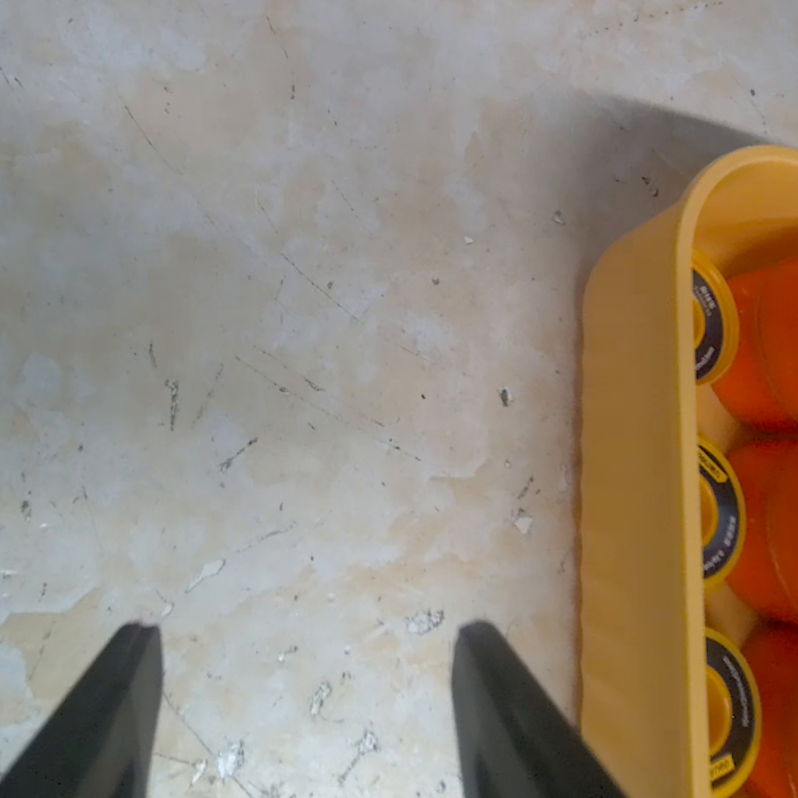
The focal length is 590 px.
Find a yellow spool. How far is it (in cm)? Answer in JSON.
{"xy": [715, 302], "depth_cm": 22.6}
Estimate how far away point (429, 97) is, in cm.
25.4
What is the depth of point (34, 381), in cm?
19.7
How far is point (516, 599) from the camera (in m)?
0.221
